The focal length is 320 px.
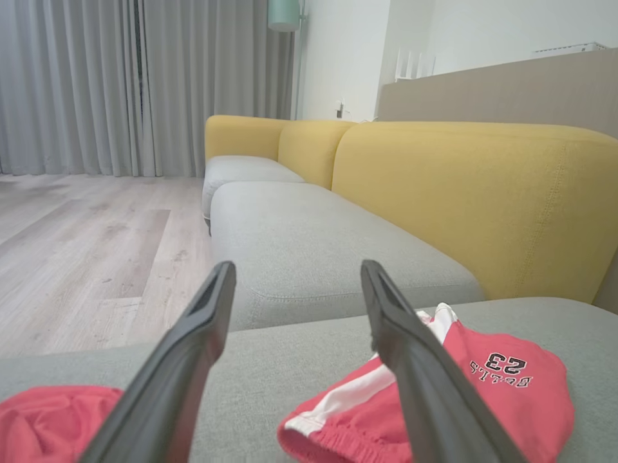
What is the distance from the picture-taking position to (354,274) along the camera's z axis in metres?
0.636

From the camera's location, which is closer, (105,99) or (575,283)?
(575,283)

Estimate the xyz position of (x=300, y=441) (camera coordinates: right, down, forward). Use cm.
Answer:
(-0.6, 13.9, 20.0)

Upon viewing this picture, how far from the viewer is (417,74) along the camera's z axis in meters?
1.794

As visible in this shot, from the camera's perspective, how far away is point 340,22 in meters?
2.257

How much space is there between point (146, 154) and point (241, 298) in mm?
3115

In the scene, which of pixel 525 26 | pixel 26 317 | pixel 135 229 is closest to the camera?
pixel 26 317

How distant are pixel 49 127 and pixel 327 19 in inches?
105.63

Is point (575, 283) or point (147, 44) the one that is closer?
point (575, 283)

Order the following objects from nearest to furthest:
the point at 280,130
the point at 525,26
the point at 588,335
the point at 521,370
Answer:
1. the point at 521,370
2. the point at 588,335
3. the point at 525,26
4. the point at 280,130

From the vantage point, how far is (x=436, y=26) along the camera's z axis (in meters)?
1.746

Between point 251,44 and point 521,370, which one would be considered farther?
point 251,44

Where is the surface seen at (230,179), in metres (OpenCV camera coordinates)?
(-0.389, -0.256, 1.562)

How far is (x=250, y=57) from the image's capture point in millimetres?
3208

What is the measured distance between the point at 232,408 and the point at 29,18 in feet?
12.483

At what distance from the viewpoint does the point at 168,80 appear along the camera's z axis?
9.948ft

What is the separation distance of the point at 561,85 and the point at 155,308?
1.416 m

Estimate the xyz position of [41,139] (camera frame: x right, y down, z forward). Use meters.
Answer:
(-2.499, -0.870, 2.802)

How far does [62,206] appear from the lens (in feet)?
6.541

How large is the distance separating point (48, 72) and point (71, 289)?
9.053 ft

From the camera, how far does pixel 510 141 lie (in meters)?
0.746

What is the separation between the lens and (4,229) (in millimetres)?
1522

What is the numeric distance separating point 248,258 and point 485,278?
22.21 inches
